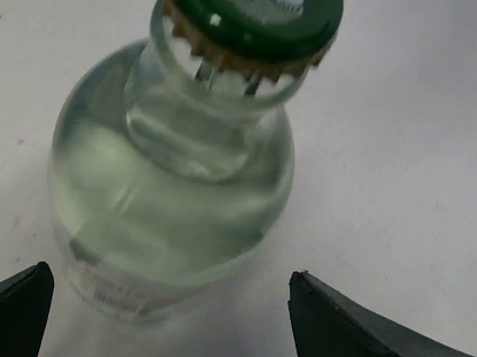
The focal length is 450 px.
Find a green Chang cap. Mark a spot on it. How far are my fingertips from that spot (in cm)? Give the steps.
Where the fingertips would meet: at (168, 279), depth ~ 14.9 cm
Green Chang cap: at (255, 9), depth ~ 5.8 cm
Ahead = object depth - fingertip depth = 5.8 - 14.9 = -9.1 cm
Right of the fingertips ~ 1.5 cm
Down from the fingertips ~ -4.6 cm
Distance = sqrt(ahead**2 + right**2 + down**2) = sqrt((-9.1)**2 + 1.5**2 + (-4.6)**2) = 10.3 cm
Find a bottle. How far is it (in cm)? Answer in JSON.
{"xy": [138, 137], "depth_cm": 9.1}
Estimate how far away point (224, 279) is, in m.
0.22
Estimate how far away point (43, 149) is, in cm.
22.1
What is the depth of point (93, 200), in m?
0.10
